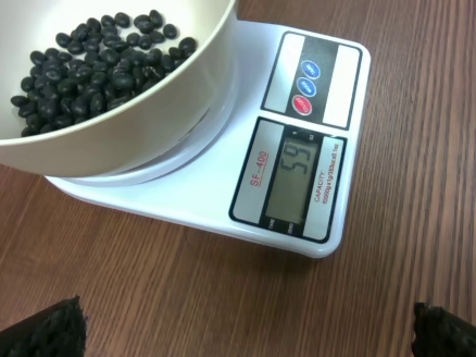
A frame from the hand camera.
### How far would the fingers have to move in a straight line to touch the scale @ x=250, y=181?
0.113m

